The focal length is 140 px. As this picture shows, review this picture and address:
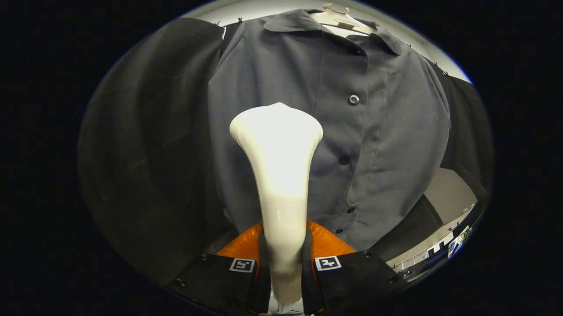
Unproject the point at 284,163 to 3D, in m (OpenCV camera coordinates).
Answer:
(-0.001, 0.002, 0.117)

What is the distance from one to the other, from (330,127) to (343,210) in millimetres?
191

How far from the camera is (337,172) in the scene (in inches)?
9.56

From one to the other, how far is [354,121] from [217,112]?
0.777 feet

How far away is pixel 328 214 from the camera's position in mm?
265

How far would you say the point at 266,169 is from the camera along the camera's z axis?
11.6cm

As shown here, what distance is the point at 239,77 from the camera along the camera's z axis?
20.2 centimetres

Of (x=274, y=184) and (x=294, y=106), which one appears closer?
(x=274, y=184)

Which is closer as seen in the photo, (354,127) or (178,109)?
(354,127)

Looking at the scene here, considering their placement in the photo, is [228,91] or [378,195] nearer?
[228,91]

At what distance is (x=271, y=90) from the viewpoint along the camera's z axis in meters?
0.200

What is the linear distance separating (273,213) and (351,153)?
7.09 inches

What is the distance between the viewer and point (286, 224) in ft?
0.341

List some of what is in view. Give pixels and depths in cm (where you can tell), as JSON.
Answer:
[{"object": "slate-grey button-front collared shirt", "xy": [387, 131], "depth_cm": 21.5}, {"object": "pale plastic hanger", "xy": [336, 17]}, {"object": "glossy white plastic garment steamer", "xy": [281, 184], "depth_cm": 11.2}]

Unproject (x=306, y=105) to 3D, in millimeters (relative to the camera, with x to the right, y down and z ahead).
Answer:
(34, -100, 208)

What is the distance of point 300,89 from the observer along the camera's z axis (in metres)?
0.200

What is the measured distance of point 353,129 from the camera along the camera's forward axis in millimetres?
208

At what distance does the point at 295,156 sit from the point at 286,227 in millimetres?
70
